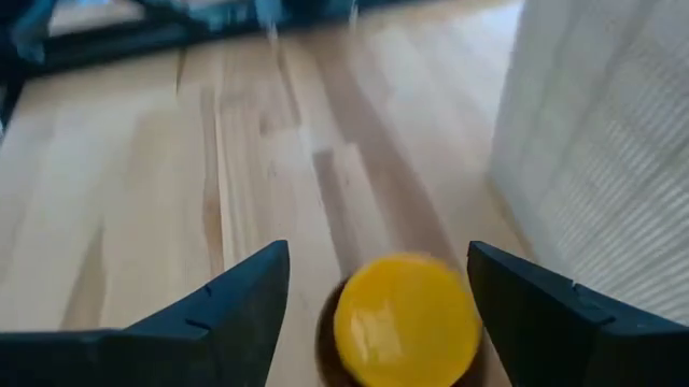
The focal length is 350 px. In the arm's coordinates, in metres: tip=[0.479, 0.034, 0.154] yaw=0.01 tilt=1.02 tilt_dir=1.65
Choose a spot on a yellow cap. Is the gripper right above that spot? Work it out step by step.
Yellow cap: at (408, 316)
Spot straight below the gripper: (386, 277)
Error right in the picture ≈ 0.007 m
Error up in the picture ≈ -0.014 m
Picture right, in the arm's axes = (cos(yaw), sin(yaw)) = (cos(0.01), sin(0.01)) = (1.000, 0.010)
Picture up, in the arm's axes = (-sin(yaw), cos(yaw)) = (-0.010, 1.000)
Move = error right × picture right + error up × picture up = 0.007 × (1.000, 0.010) + (-0.014) × (-0.010, 1.000) = (0.007, -0.014) m
New position = tip + move = (0.479, 0.034) + (0.007, -0.014) = (0.486, 0.020) m
Length of the move = √(0.007² + (-0.014)²) = 0.016 m
Lined up (within 0.02 m)? 0.016 < 0.02, so yes
